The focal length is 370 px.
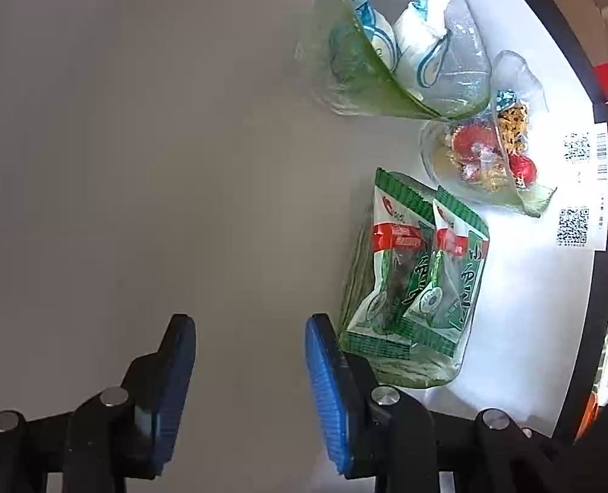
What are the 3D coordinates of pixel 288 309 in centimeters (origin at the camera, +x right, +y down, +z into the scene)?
(-0.7, 3.0, 17.8)

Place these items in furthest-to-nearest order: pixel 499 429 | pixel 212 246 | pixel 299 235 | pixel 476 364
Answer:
pixel 476 364
pixel 299 235
pixel 212 246
pixel 499 429

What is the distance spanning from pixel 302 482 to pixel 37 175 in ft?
0.688

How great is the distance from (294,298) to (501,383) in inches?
5.49

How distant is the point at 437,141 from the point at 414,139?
0.70 inches

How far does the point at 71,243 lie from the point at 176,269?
46 mm

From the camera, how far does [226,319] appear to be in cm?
16.3

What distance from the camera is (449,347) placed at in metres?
0.217

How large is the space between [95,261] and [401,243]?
0.462 feet

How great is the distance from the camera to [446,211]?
0.667 ft

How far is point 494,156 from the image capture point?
0.167 m

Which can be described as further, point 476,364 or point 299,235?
point 476,364

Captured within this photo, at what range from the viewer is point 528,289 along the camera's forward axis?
0.662ft

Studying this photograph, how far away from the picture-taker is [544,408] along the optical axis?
161 mm

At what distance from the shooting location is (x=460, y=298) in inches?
8.47

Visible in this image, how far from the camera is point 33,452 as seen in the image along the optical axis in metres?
0.057

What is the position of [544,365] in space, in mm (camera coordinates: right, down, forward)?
(139, 68, 174)

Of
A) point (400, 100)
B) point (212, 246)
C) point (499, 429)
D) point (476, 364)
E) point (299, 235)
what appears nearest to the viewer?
point (499, 429)

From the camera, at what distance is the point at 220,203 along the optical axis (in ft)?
0.527

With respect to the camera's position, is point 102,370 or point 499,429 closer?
point 499,429

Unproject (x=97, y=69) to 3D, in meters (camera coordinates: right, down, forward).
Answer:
(-0.087, -0.077, 0.130)

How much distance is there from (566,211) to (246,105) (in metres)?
0.198

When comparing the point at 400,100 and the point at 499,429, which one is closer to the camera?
the point at 499,429
